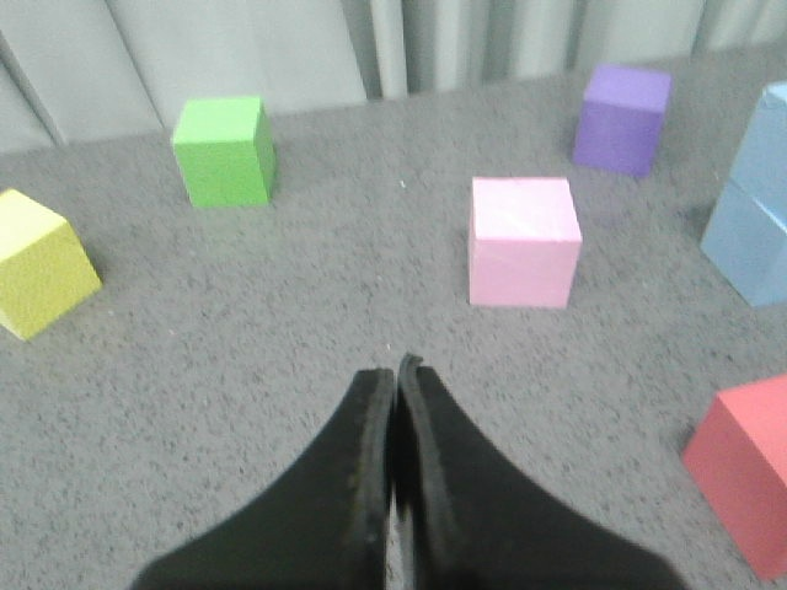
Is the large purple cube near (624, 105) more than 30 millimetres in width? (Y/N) Y.
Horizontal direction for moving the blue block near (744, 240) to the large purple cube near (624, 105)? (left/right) left
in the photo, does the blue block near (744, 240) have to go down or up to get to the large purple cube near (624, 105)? up
